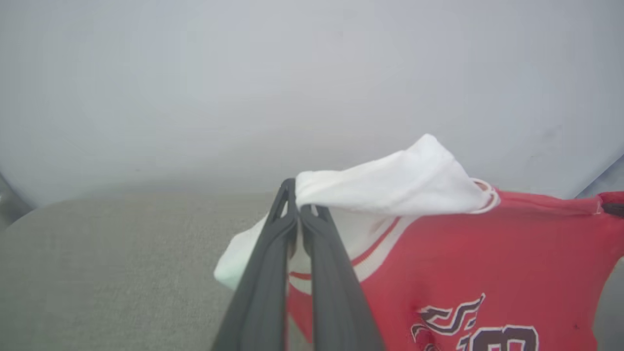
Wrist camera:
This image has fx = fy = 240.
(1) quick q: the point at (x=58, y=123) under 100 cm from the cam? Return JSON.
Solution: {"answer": true}
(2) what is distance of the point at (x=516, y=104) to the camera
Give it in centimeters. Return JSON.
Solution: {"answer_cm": 56}
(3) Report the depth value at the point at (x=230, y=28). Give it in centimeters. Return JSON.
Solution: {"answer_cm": 38}
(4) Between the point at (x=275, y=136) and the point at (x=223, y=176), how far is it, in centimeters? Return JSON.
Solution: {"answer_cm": 16}
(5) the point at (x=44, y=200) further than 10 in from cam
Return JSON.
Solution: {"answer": true}
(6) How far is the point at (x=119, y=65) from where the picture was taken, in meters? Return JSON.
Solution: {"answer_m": 0.39}
